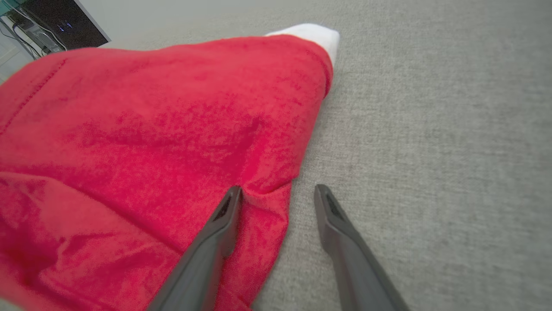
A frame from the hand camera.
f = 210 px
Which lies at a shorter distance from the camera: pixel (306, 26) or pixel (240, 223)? pixel (240, 223)
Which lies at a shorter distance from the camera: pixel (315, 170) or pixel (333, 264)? pixel (333, 264)
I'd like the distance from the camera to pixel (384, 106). around 11.1 cm
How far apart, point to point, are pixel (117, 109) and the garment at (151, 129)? around 2.0 cm
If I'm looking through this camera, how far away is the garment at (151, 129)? around 9.8 cm
